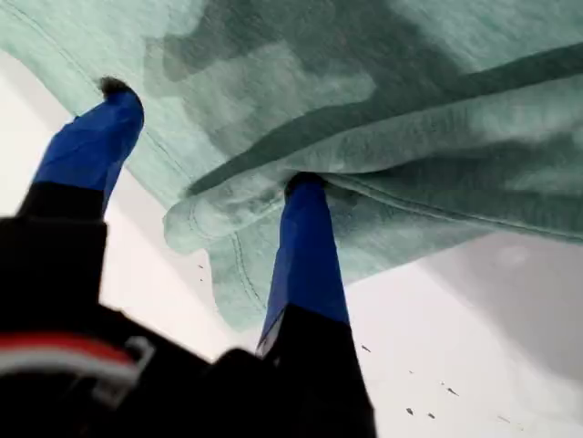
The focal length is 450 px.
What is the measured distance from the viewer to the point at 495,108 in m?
0.11

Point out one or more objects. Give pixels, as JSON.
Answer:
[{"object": "shirt", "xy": [409, 109]}]
